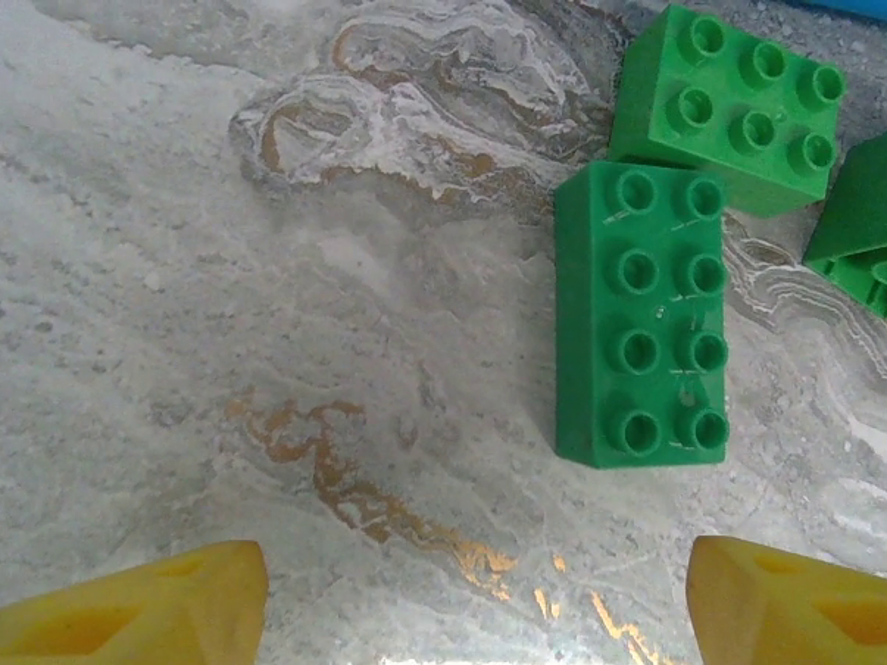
The horizontal direction the green lego at <715, 99> must move in the image to reach the green brick at <868, 246> is right.
In image terms, the vertical direction the green brick at <868, 246> must move to reach the green lego at <715, 99> is up.
